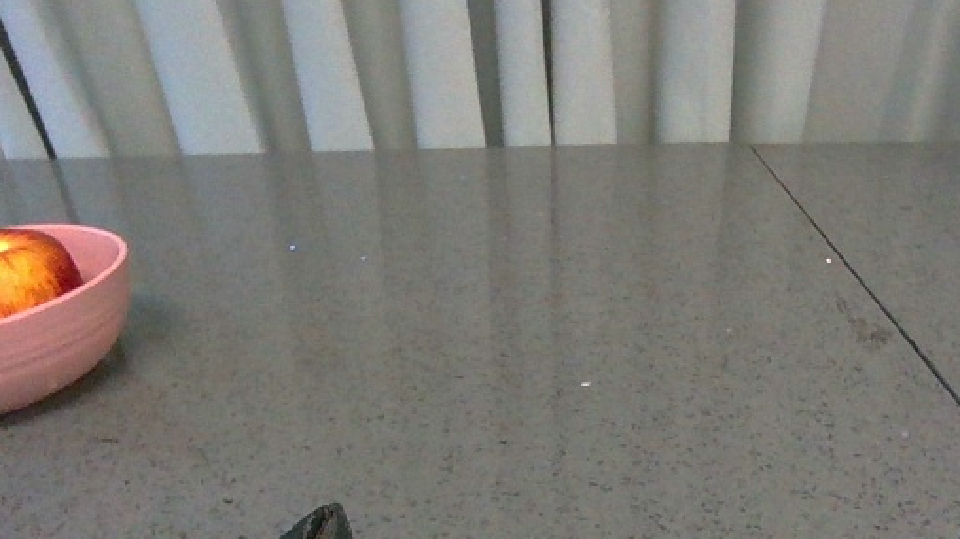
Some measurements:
Question: Tell me how much farther the gripper must advance to line up with the apple. Answer in cm. Return JSON.
Answer: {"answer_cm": 24}

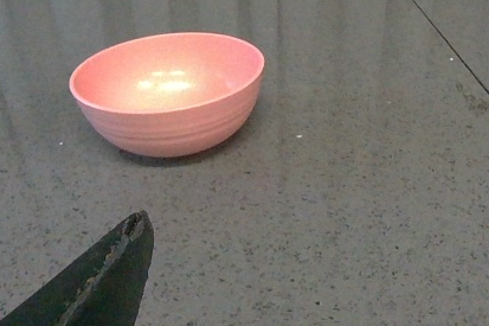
Question: Tell me how much farther the gripper must advance to line up with the pink bowl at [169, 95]. Answer in cm. Return JSON.
Answer: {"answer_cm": 27}

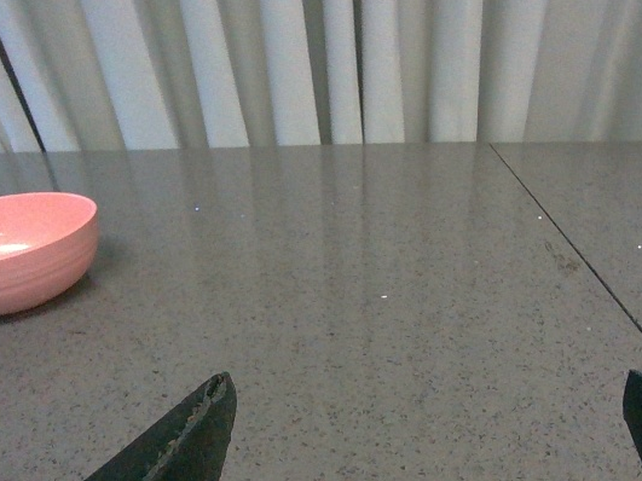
Question: Tell me how much farther the gripper must advance to line up with the pink bowl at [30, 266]. Answer in cm. Return JSON.
Answer: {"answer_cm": 19}

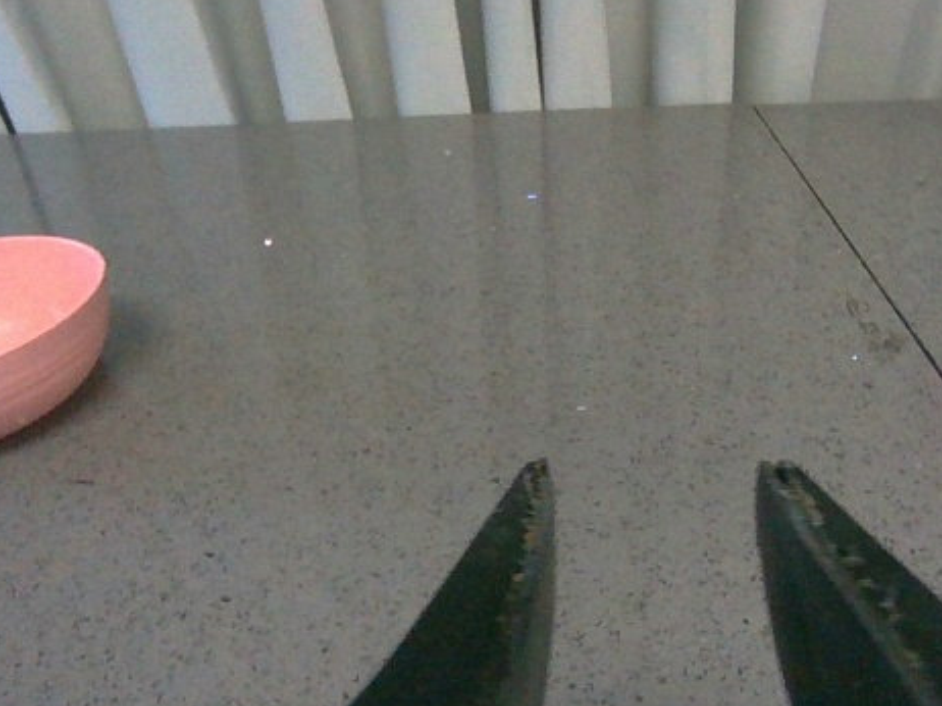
Question: Tell me how much farther the gripper must advance to line up with the pink bowl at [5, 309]. Answer in cm. Return JSON.
Answer: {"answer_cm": 28}

